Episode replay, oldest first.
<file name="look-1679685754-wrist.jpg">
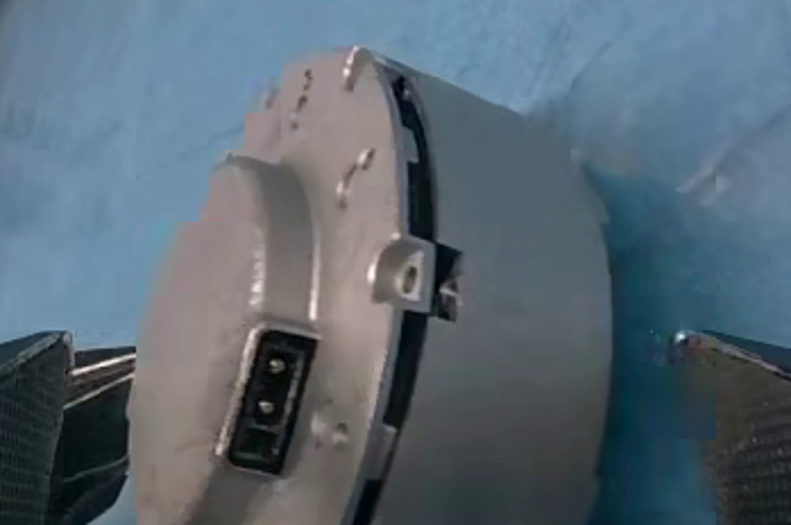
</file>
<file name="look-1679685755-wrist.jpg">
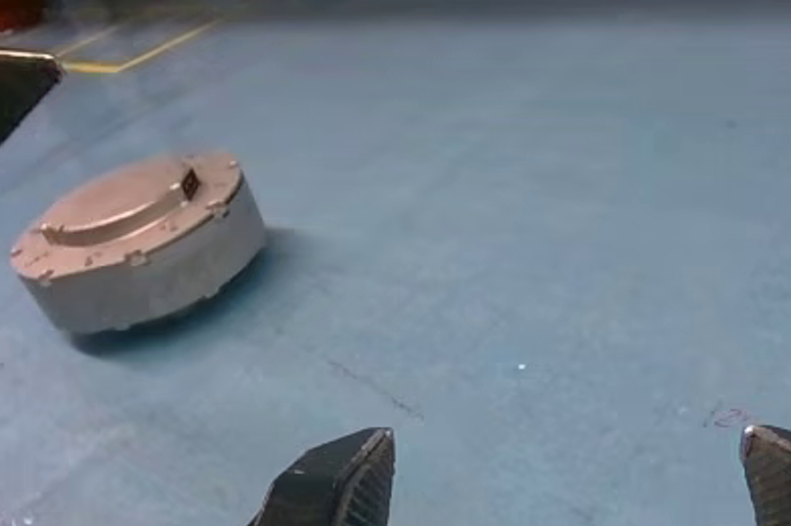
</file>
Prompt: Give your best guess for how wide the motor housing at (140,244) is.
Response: 9.2 cm

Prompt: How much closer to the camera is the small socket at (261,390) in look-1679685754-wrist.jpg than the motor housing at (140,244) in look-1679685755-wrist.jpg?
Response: 19.0 cm

